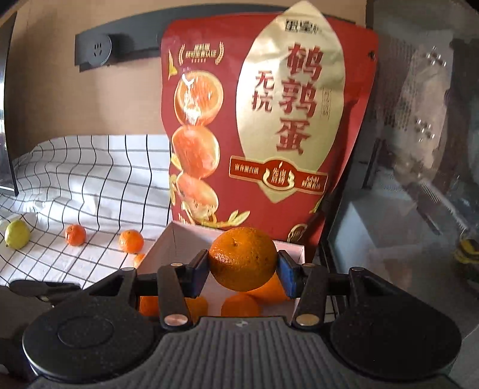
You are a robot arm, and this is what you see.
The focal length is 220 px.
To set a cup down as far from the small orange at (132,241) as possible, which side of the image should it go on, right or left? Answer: Right
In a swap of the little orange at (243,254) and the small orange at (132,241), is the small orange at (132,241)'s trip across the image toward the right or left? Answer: Right
